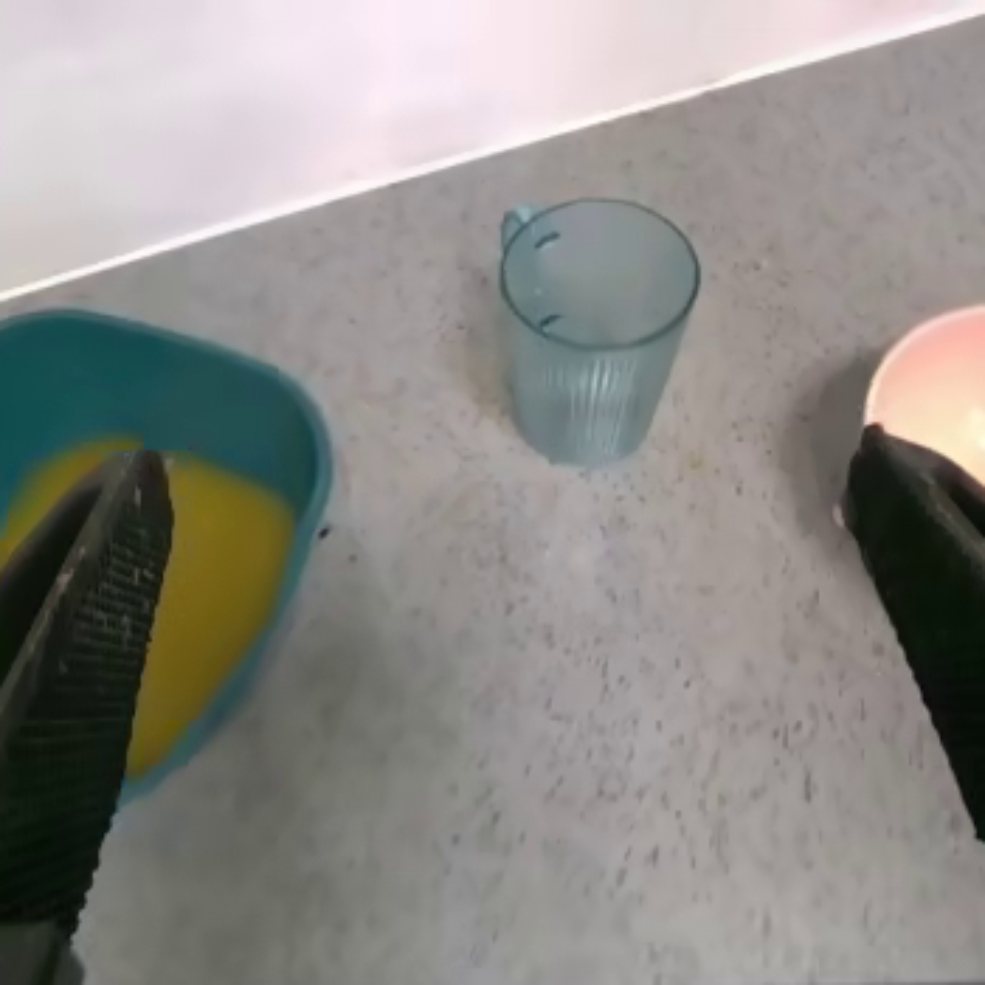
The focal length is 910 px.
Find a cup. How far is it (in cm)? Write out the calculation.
Location: (600, 263)
Endpoints: (600, 201), (600, 462)
Span in the image = 462 - 201 = 261 px
Physical span: about 12.3 cm
Distance = focal length * physical span / span in the image = 910 * 12.3 / 261 = 42.9 cm
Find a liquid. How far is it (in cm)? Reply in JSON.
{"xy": [237, 524], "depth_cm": 46.0}
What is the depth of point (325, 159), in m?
0.54
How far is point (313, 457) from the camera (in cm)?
39.5
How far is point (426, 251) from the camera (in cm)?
53.7
